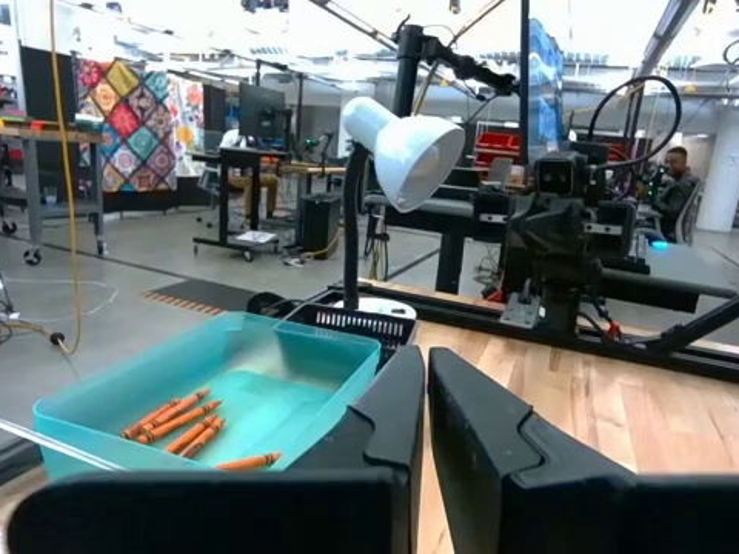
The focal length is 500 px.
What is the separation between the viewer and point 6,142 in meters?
4.179

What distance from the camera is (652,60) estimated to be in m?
4.555

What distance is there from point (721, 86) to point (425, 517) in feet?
19.134

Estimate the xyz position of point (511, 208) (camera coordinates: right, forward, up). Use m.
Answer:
(0.172, 0.598, 0.083)

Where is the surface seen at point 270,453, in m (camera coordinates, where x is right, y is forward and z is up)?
(-0.082, 0.414, -0.146)

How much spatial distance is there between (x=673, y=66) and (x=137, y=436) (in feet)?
18.961

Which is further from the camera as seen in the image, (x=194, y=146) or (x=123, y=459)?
(x=194, y=146)

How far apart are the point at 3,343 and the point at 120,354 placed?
23.18 inches

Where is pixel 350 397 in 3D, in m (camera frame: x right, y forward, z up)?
(-0.017, 0.439, -0.106)

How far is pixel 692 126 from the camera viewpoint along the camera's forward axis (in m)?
4.699

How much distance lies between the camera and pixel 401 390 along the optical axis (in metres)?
0.082

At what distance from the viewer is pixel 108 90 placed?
212.17 inches

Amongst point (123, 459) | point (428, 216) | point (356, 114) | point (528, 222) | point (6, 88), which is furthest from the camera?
point (6, 88)

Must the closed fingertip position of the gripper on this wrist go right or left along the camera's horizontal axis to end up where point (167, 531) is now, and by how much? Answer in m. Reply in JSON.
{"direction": "left", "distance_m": 0.027}

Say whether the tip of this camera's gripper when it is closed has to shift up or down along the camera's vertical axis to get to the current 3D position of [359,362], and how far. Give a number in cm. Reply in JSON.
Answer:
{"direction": "down", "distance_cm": 7.0}

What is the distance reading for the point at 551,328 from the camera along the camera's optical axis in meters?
0.734

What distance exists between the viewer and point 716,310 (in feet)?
2.143

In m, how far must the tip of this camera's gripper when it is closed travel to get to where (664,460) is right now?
0.462

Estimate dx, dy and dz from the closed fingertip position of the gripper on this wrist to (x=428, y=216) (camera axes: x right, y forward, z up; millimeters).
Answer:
(121, 1017, 157)

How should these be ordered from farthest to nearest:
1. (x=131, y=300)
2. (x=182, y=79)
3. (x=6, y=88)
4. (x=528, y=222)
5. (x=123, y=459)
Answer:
(x=182, y=79) → (x=6, y=88) → (x=131, y=300) → (x=528, y=222) → (x=123, y=459)

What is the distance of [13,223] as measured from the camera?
4263 mm

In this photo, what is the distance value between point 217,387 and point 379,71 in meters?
5.510

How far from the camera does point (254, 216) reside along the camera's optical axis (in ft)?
16.013

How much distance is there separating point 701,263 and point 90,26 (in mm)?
6209

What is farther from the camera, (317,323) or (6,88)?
(6,88)

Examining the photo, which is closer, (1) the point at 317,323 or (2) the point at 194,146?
(1) the point at 317,323

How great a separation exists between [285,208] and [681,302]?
15.925ft
